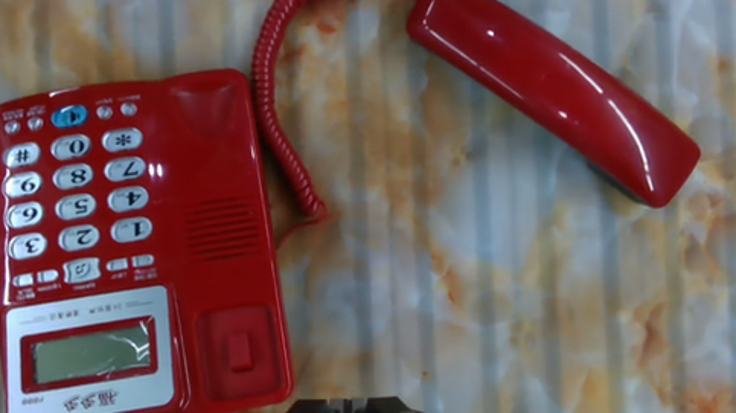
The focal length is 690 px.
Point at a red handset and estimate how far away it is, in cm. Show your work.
Position in the image: (541, 76)
Edges: (531, 118), (578, 52)
Size in the image = √((578 - 531)² + (118 - 52)²) = 81 px
Actual size ≈ 4.6 cm
Depth = focal length · actual size / size in the image = 690 · 4.6 / 81 = 39.2 cm
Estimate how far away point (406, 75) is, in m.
0.448
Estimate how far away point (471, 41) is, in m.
0.409
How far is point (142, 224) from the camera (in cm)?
40.3
